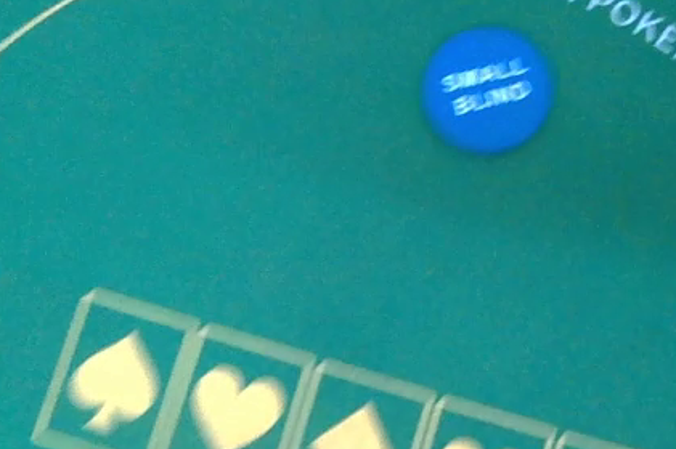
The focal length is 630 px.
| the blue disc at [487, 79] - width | 0.049 metres. |
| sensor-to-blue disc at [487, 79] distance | 0.235 metres. |
